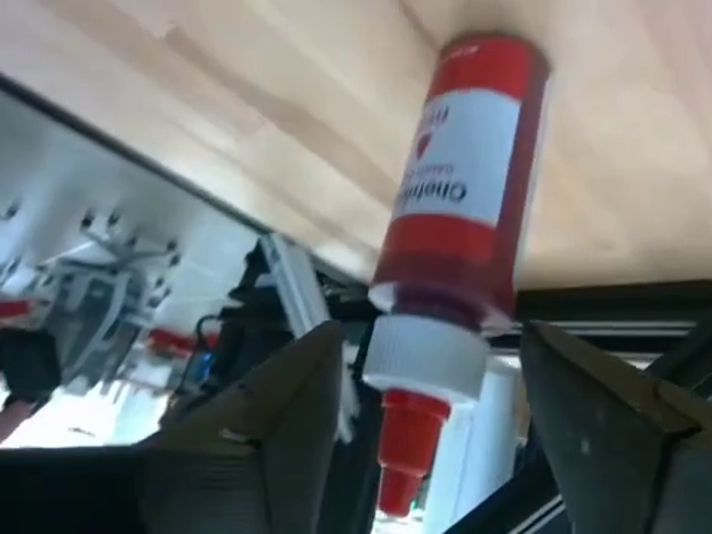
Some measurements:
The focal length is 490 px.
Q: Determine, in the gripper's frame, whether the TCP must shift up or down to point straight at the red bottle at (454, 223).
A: Up.
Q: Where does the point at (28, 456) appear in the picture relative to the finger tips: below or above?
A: Below.
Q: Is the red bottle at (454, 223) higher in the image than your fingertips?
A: Yes.
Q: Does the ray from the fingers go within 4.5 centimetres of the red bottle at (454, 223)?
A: Yes.
